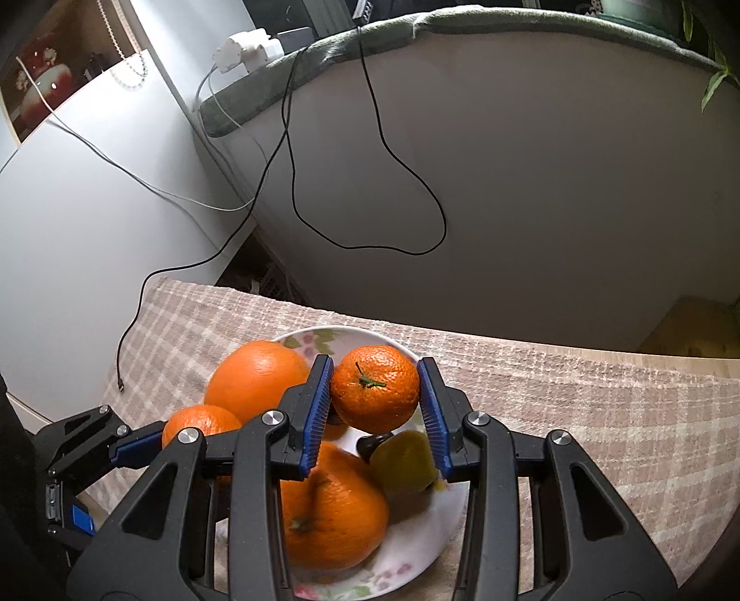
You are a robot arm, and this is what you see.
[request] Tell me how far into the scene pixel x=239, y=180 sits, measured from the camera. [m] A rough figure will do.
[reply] Approximately 0.53 m.
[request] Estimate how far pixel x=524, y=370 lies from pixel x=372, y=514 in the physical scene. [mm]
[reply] ~127 mm
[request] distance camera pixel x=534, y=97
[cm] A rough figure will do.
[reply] The depth is 23 cm.
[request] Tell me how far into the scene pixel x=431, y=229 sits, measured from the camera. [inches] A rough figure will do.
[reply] Pixel x=431, y=229 sits about 19 in away.
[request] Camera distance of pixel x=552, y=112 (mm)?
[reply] Looks like 234 mm.
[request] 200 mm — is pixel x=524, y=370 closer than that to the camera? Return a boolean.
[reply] True
